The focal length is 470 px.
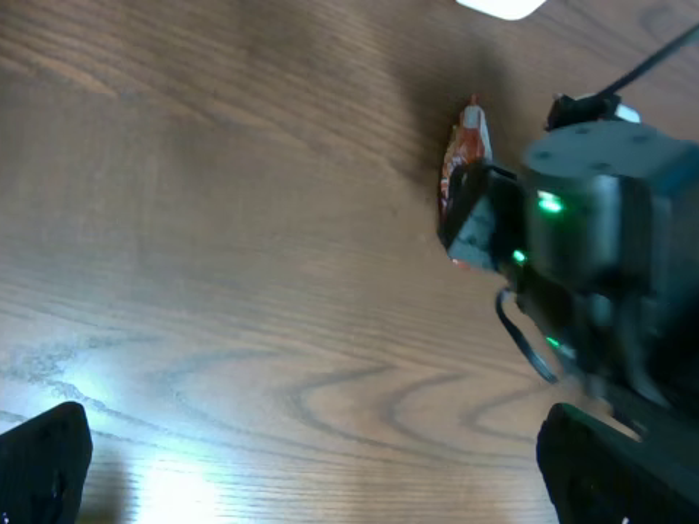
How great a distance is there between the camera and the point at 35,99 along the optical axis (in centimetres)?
33.8

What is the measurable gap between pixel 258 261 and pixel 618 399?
0.907 feet

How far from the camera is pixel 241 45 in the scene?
0.399 meters

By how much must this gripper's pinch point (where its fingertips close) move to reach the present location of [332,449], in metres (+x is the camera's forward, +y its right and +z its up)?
(0.341, -0.008, -0.139)

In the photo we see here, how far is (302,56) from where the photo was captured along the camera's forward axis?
420 mm

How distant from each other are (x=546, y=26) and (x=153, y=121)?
42.7cm

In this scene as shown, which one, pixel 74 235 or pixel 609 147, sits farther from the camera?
pixel 74 235

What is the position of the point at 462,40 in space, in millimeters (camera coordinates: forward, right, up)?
(486, 112, 224)

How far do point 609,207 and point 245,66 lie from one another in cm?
31.3

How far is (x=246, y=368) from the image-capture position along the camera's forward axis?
403 mm

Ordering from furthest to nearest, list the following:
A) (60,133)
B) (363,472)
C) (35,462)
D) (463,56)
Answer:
1. (463,56)
2. (363,472)
3. (60,133)
4. (35,462)

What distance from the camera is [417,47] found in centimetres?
46.6

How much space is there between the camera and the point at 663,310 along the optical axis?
211 millimetres

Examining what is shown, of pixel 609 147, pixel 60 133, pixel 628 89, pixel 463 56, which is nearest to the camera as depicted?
pixel 609 147

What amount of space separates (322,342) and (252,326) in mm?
67

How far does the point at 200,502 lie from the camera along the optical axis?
1.275 ft

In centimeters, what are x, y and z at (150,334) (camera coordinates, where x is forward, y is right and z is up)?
(37.2, -16.2, -5.9)

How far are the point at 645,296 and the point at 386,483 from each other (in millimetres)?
329

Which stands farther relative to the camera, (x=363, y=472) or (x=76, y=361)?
(x=363, y=472)

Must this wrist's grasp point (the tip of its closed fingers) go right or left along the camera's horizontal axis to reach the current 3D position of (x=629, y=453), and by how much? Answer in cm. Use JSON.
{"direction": "right", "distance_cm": 5.1}

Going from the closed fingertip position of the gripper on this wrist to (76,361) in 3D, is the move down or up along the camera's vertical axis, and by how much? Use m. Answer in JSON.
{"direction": "down", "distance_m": 0.044}

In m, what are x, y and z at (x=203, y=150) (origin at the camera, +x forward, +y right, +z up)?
(0.387, -0.123, 0.093)

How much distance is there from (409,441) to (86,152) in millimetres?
389

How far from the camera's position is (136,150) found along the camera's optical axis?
1.203ft

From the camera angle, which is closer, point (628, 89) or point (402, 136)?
point (402, 136)

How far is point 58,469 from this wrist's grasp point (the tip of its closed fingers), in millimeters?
48

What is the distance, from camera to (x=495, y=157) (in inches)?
19.80
